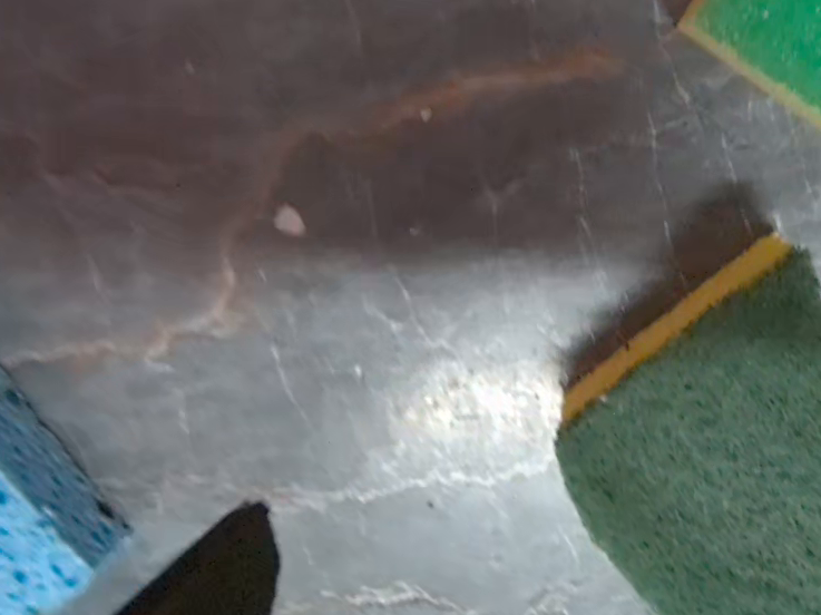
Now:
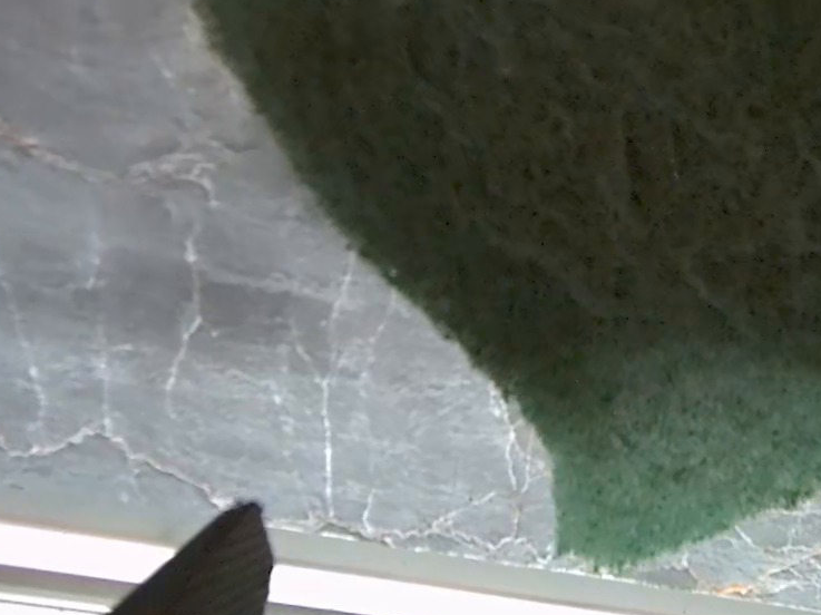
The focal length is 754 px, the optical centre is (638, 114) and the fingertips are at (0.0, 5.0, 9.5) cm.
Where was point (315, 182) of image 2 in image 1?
[648, 597]
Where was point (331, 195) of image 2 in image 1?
[658, 602]
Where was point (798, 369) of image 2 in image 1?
out of view
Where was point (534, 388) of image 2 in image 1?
out of view
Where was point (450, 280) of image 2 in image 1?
out of view
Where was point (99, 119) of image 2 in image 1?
[505, 590]
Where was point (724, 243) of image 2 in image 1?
out of view
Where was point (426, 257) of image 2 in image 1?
out of view
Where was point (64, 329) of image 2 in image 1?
out of view
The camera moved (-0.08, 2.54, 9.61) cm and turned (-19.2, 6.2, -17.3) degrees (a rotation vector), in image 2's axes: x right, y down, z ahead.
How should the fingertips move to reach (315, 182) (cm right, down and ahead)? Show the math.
Match in image 1: (648, 597)
Lens distortion: small, but non-square pixels can throw off triangulation
Depth by eye ≈ 8.2 cm
Right of the camera = (x − centre x) × depth ÷ focal length = (315 − 638) × 8.2 ÷ 754 = -3.5 cm
Down from the camera = (y − centre y) × depth ÷ focal length = (182 − 114) × 8.2 ÷ 754 = 0.7 cm
Offset = (right, down, depth) − fingertips = (-3.5, 0.7, 8.2) − (0.0, 5.0, 9.5) = (-3.5, -4.3, -1.3) cm
Between the fingers? no
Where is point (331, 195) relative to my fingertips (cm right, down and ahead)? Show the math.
Match in image 1: (658, 602)
Lens distortion: small, but non-square pixels can throw off triangulation
Depth by eye ≈ 8.3 cm
Right of the camera = (x − centre x) × depth ÷ focal length = (331 − 638) × 8.3 ÷ 754 = -3.4 cm
Down from the camera = (y − centre y) × depth ÷ focal length = (195 − 114) × 8.3 ÷ 754 = 0.9 cm
Offset = (right, down, depth) − fingertips = (-3.4, 0.9, 8.3) − (0.0, 5.0, 9.5) = (-3.4, -4.1, -1.2) cm
Between the fingers? no
